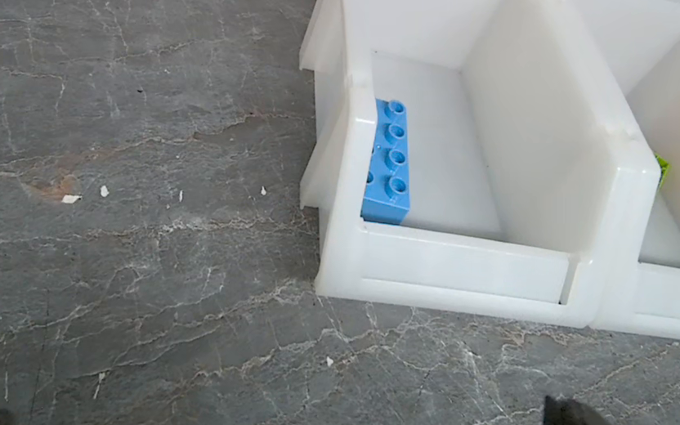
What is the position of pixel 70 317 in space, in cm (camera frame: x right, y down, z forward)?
(-10.2, 3.6, 20.6)

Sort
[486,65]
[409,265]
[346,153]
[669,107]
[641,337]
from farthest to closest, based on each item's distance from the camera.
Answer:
1. [669,107]
2. [486,65]
3. [641,337]
4. [409,265]
5. [346,153]

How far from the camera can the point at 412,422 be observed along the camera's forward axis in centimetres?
23.2

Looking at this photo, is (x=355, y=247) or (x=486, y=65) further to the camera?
(x=486, y=65)

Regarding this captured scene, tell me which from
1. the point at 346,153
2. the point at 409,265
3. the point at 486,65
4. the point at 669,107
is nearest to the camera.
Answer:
the point at 346,153

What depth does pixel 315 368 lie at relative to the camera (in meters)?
0.23

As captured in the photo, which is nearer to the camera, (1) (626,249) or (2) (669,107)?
(1) (626,249)

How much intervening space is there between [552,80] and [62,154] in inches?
9.04

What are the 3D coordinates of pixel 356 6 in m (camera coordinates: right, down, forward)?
(0.007, -0.083, 0.229)

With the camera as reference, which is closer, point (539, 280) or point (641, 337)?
point (539, 280)

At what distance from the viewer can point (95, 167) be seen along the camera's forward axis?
0.24 meters

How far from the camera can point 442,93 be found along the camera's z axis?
0.34 m

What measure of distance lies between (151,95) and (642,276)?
238 mm

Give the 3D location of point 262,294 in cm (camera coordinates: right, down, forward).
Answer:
(-3.3, 3.1, 23.7)

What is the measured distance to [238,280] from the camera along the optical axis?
23.6 centimetres

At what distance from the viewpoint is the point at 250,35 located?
0.32 m

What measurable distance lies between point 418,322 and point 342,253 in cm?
6.2

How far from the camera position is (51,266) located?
8.38 inches

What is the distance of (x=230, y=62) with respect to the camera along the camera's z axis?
299 mm

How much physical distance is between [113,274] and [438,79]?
0.22m

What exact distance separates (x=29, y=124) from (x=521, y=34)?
0.823 ft

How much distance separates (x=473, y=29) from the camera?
0.33 meters

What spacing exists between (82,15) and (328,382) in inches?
8.67
